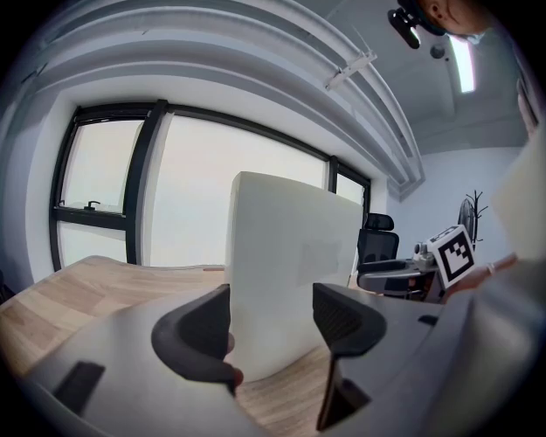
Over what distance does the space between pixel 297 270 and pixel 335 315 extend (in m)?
0.088

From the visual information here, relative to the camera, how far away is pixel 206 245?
3.015ft

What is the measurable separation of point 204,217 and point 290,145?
1.002 metres

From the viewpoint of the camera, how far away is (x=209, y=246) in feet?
3.047

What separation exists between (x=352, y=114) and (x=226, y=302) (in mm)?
1525

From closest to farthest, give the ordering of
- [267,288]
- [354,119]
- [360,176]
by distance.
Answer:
1. [267,288]
2. [354,119]
3. [360,176]

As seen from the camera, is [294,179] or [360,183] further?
[360,183]

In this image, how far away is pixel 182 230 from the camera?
2.748 feet

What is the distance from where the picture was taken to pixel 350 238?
0.208 meters

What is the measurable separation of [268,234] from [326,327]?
0.089 m

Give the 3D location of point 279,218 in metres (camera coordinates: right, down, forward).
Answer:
(0.006, 0.000, 0.130)

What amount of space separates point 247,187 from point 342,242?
16.5cm

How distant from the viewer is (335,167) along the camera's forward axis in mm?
1365

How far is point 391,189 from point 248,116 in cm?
239.2

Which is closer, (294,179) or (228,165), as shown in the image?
(228,165)

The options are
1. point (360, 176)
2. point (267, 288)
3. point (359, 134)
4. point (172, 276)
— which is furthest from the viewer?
point (360, 176)

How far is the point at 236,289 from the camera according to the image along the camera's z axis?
4.77 inches

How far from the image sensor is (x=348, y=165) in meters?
1.497

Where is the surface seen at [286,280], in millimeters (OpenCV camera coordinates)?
(15, 71, 141)

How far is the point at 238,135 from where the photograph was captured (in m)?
0.978

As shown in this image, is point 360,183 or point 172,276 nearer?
point 172,276

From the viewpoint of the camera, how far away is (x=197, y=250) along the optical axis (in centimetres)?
89.1

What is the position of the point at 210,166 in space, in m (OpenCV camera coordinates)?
(-0.465, -0.393, 0.905)
